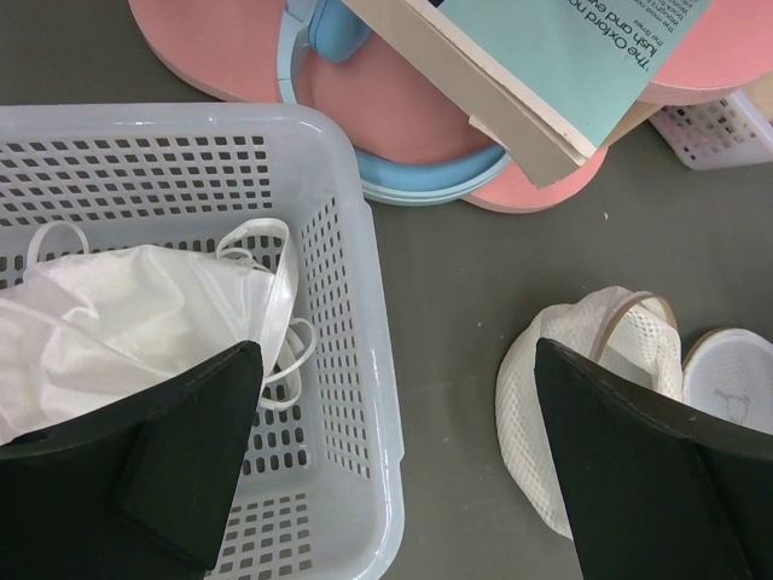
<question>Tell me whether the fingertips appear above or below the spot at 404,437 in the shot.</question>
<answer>Above</answer>
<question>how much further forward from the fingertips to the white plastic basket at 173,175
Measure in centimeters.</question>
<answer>About 15.9 cm</answer>
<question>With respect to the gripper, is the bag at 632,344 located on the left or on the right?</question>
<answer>Right</answer>
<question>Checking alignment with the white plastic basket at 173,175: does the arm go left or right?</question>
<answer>Left</answer>
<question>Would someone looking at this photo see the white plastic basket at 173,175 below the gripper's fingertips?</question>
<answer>No</answer>
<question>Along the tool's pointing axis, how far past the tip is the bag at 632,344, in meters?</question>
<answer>About 0.103 m</answer>
